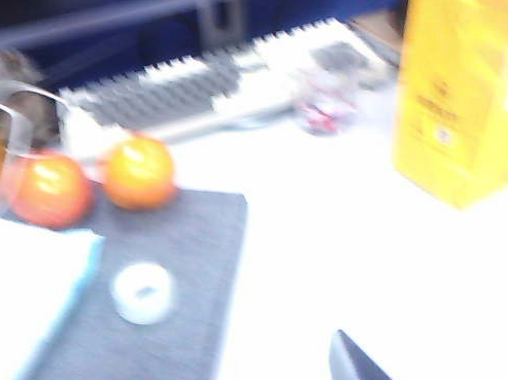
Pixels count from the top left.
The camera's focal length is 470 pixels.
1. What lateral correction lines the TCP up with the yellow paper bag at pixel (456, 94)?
9.0 inches right.
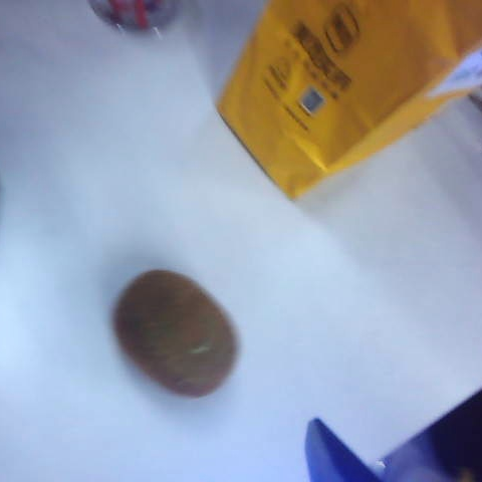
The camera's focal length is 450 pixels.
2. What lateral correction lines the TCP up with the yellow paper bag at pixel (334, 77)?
3.6 inches right.
